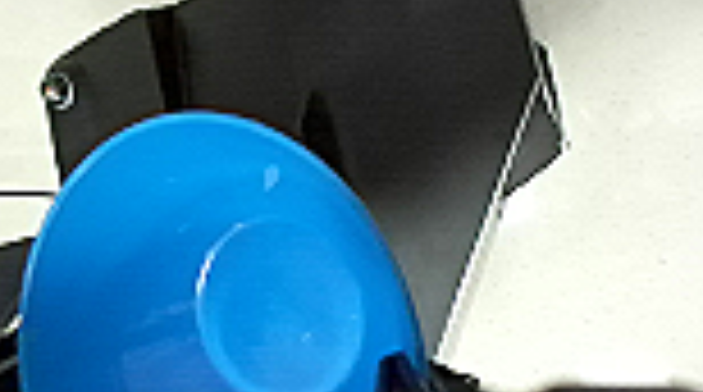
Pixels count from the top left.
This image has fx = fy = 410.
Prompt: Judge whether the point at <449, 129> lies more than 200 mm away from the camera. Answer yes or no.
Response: yes

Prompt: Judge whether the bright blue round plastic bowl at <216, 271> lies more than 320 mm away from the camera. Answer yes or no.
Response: no

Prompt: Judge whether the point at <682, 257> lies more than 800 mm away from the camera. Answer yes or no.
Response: no

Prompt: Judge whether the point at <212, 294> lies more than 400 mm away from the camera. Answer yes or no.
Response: no

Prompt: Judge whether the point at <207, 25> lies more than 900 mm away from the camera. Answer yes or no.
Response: no

